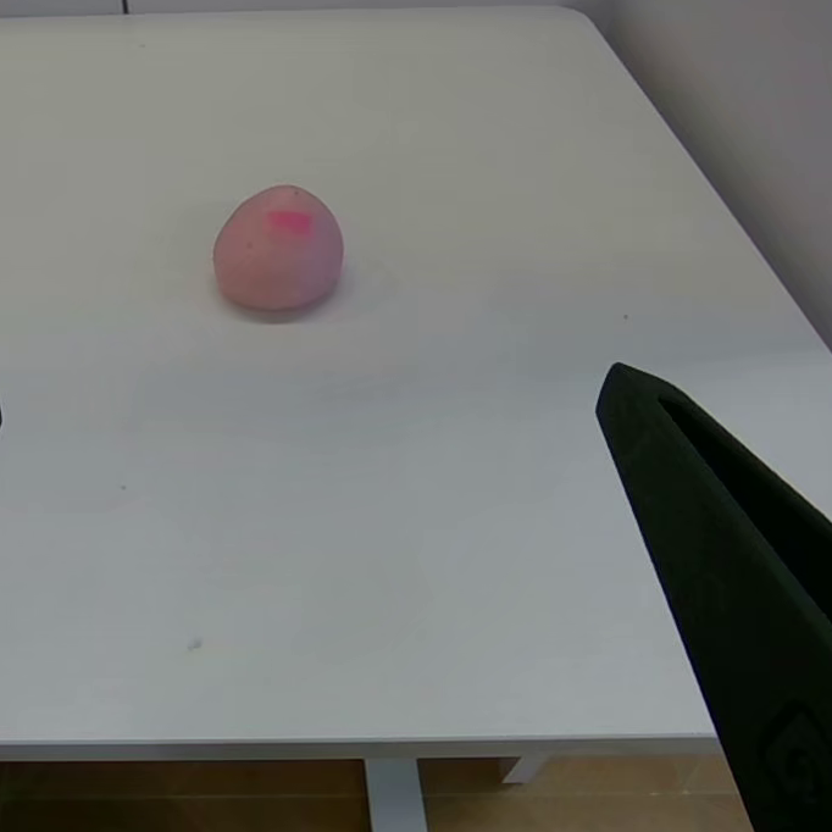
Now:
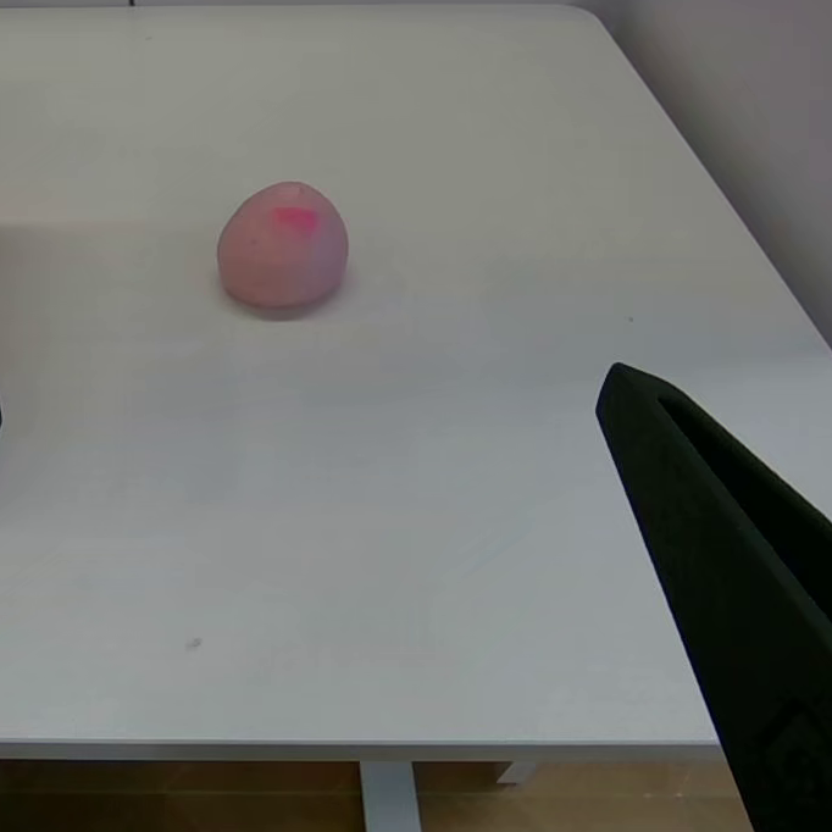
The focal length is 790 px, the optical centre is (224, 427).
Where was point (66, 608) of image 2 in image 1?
[65, 610]
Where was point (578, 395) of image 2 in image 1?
[578, 395]
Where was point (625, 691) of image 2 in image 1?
[623, 686]
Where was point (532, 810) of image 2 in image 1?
[537, 810]
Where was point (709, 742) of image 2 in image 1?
[706, 736]
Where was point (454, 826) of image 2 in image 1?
[460, 827]
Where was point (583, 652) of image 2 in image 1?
[581, 648]
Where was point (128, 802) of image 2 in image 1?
[133, 806]
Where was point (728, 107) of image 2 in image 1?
[721, 105]
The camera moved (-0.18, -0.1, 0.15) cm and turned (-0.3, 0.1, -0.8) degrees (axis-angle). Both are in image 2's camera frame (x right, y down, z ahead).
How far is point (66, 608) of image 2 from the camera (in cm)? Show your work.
Match in image 1: (65, 610)
Lens distortion: small
Corrected for the turn = (65, 610) rotated by (0.3, -0.1, 0.8) degrees = (61, 603)
Shift in x = 61 - 66 = -5 px, too small to triangulate
Depth ≈ 27.9 cm
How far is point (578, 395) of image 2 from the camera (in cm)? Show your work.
Match in image 1: (578, 395)
Lens distortion: small
Corrected for the turn = (578, 395) rotated by (0.3, -0.1, 0.8) degrees = (577, 396)
Shift in x = 577 - 578 = -1 px, too small to triangulate
Depth ≈ 34.5 cm
